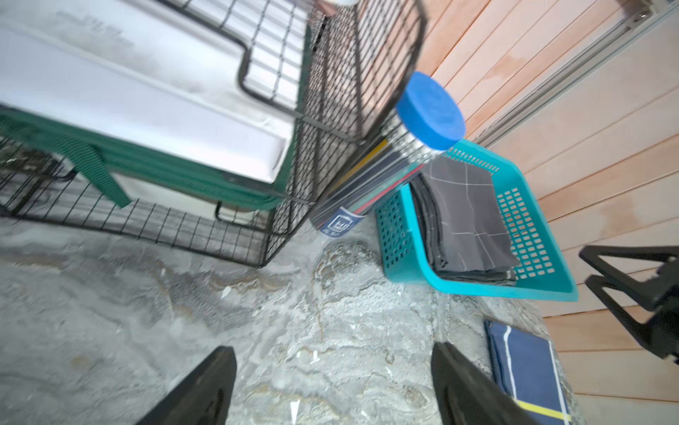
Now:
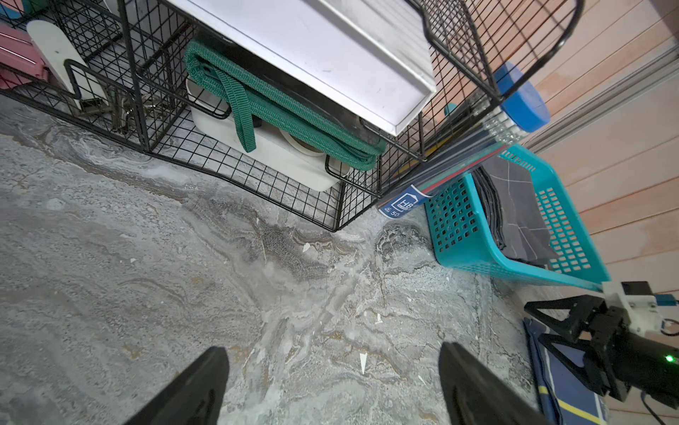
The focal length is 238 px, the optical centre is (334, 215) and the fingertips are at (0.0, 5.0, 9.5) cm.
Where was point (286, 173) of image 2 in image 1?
[195, 212]
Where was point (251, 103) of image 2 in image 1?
[105, 159]
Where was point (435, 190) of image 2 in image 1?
[368, 209]
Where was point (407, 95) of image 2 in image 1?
[265, 141]
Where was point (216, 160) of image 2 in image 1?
[102, 212]
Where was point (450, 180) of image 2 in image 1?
[380, 198]
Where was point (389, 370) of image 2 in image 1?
[326, 413]
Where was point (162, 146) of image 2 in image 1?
[32, 204]
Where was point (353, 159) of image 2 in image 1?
[251, 199]
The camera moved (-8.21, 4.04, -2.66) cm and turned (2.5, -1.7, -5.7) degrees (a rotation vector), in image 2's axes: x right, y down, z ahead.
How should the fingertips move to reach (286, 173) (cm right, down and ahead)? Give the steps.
Match in image 1: (195, 212)
Lens distortion: small
Without the rotation = (195, 212) rotated by (-2.5, 1.7, 5.7) degrees = (205, 209)
Shift in x = 205 − 286 = -81 px
Pixels from centre = 205 − 334 = -129 px
Depth = (focal length × move right − pixels from centre × move ahead) ÷ shift = (238 × (-8.21) − (-129) × (-2.66)) ÷ (-81) = (-1953.98 − 343.14) ÷ (-81) = -2297.12 ÷ (-81) = 28.4 cm
Right of the camera ≈ -5.8 cm
Down from the camera ≈ -4.7 cm
Offset = (right, down, depth) − fingertips = (-5.8, -4.7, 28.4) − (0.0, 5.0, 9.5) = (-5.8, -9.7, 18.9) cm
Is that point where the fingertips would close? no
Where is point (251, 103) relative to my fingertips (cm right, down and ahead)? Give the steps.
Match in image 1: (105, 159)
Lens distortion: small
Without the rotation = (105, 159) rotated by (-2.5, 1.7, 5.7) degrees = (126, 150)
Shift in x = 126 − 251 = -125 px
Pixels from centre = 126 − 334 = -208 px
Depth = (focal length × move right − pixels from centre × move ahead) ÷ shift = (238 × (-8.21) − (-208) × (-2.66)) ÷ (-125) = (-1953.98 − 553.28) ÷ (-125) = -2507.26 ÷ (-125) = 20.1 cm
Right of the camera ≈ -7.0 cm
Down from the camera ≈ -8.8 cm
Offset = (right, down, depth) − fingertips = (-7.0, -8.8, 20.1) − (0.0, 5.0, 9.5) = (-7.0, -13.8, 10.6) cm
Is that point where the fingertips would close? no
